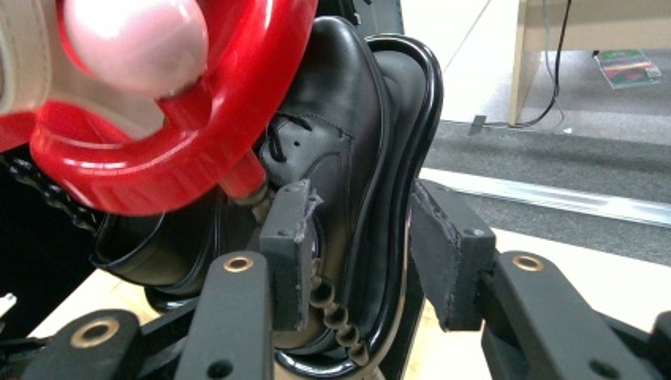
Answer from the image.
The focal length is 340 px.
Looking from the camera, how much further away is the spot at pixel x=667, y=287 than the black shoe at x=331, y=127? Tell me briefly. Roughly 0.07 meters farther from the camera.
Need depth of the spot at pixel x=445, y=30 from the camera. Tell me briefly. About 2.28 meters.
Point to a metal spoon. The camera can't see the metal spoon from here.
